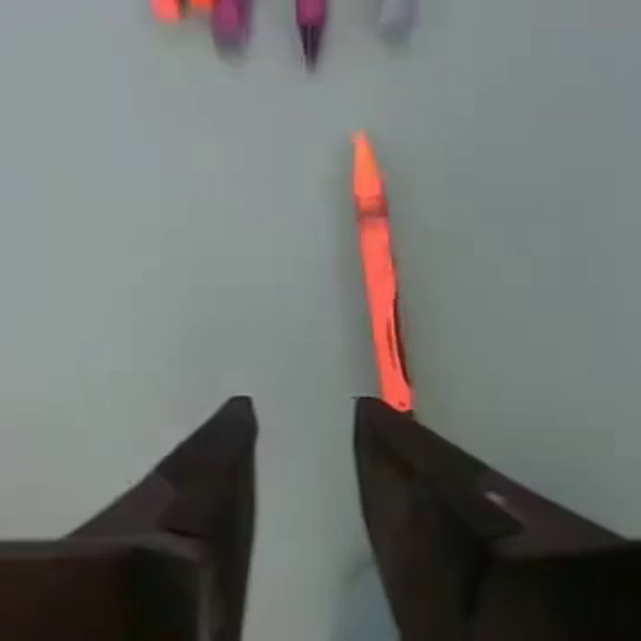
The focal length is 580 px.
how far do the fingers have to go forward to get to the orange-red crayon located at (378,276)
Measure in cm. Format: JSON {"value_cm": 6}
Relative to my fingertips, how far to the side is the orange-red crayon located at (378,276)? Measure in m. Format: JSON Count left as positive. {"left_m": -0.03}
